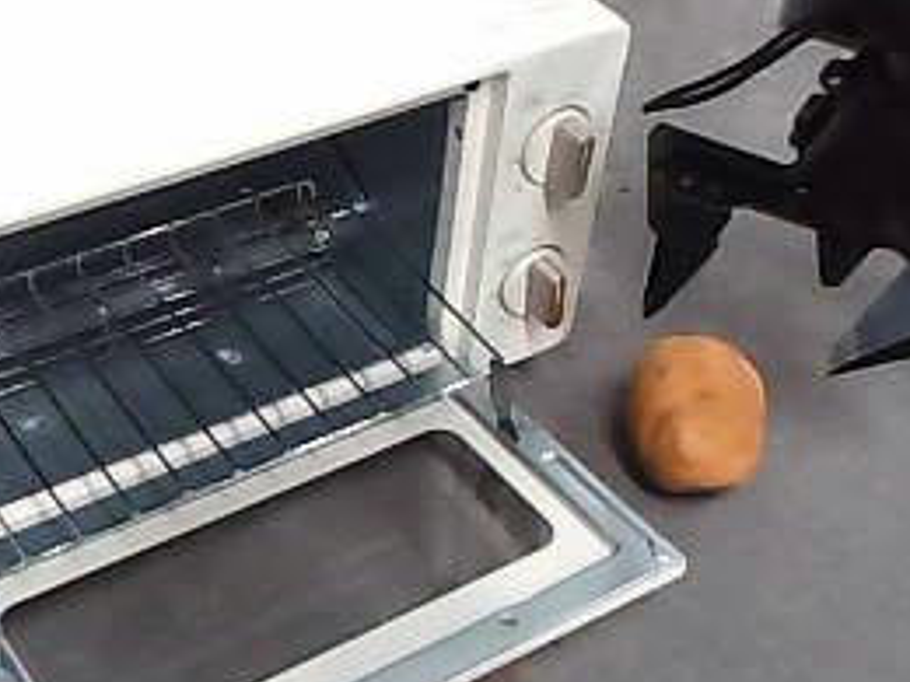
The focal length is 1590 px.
Not the length, the width: how wide is the potato?
6.9 cm
Please determine how far apart the potato @ (694, 407) and the oven @ (85, 85) are.
30.5 cm
The potato and the oven: which is further from the camera?
the potato
